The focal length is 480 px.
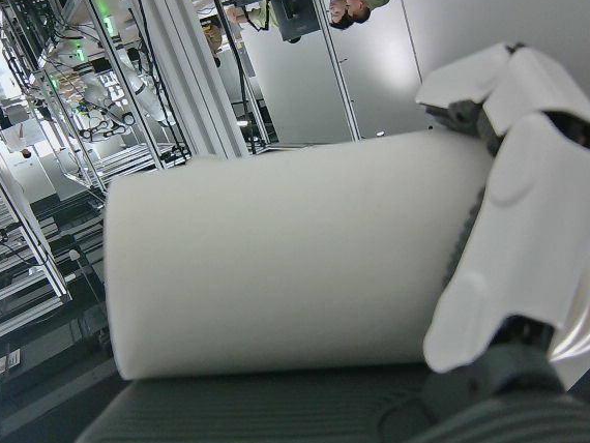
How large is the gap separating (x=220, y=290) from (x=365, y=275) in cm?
4.6

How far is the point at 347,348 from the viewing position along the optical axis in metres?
0.13

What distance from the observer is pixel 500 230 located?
0.337ft

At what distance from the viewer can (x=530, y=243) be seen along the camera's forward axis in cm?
10.0

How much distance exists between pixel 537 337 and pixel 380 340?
41 mm

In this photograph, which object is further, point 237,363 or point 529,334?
point 237,363

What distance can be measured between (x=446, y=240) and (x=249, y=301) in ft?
0.21

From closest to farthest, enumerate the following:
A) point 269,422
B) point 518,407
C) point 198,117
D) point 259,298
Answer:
1. point 518,407
2. point 269,422
3. point 259,298
4. point 198,117

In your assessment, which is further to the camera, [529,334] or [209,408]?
[209,408]

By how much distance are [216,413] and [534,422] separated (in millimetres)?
75

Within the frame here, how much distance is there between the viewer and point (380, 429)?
0.375ft

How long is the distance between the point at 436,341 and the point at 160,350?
7.6cm

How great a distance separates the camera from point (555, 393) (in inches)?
3.87

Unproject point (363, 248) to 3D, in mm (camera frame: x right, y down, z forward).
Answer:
(18, 7, 125)

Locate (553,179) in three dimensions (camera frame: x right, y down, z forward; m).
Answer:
(0.053, -0.009, 0.098)

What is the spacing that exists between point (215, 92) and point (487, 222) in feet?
1.65

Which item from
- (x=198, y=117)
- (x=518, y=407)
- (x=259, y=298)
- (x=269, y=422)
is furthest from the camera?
(x=198, y=117)

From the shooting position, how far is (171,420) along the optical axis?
12.5 cm

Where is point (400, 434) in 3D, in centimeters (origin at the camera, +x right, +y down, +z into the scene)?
(2.4, 4.9, 11.1)

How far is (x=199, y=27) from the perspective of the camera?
1.817ft

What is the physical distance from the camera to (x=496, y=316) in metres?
0.10

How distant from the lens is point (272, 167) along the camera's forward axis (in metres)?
0.14

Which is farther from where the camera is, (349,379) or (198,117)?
(198,117)
